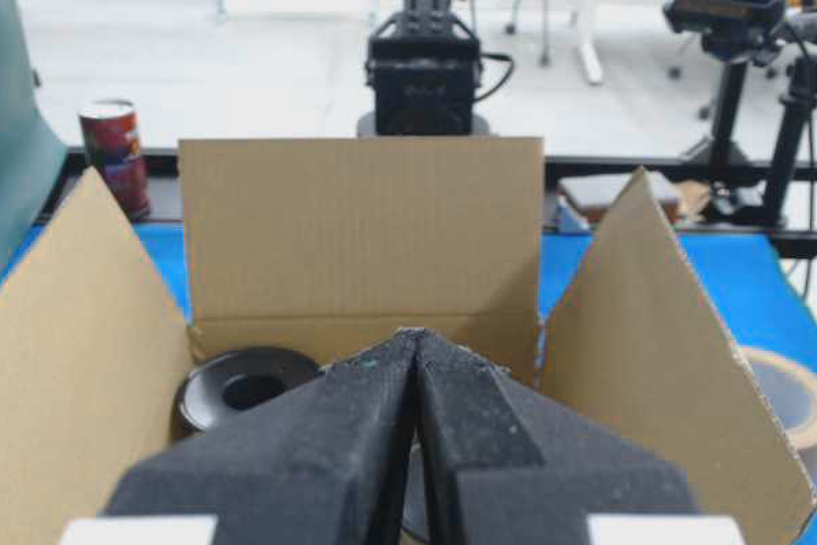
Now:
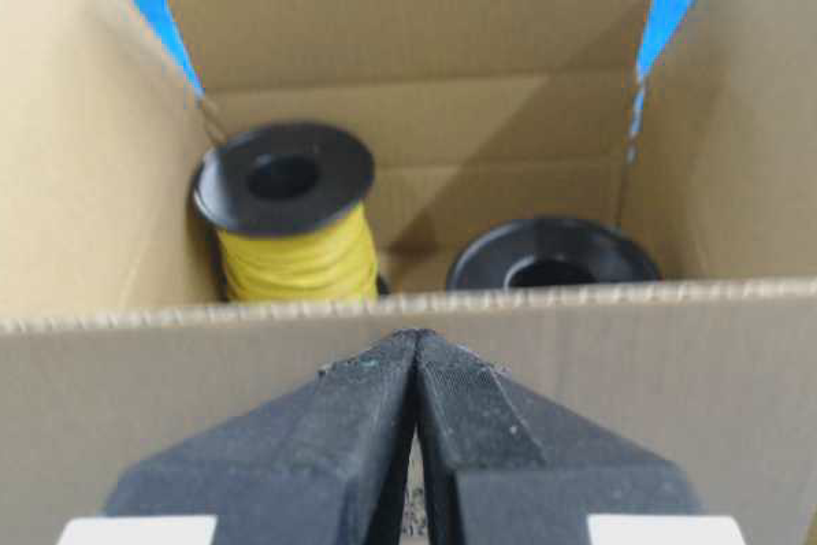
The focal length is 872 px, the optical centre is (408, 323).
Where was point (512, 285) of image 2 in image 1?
hidden
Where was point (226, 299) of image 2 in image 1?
hidden
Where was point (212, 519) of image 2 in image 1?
on the gripper
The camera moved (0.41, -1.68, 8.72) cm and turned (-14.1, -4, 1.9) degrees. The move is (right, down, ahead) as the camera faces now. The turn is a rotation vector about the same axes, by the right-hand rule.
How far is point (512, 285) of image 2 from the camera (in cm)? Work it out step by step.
In image 1: hidden, so can't triangulate
Depth by eye ≈ 33.0 cm
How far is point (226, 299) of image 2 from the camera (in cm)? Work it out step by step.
In image 1: hidden, so can't triangulate
Depth by eye ≈ 41.5 cm
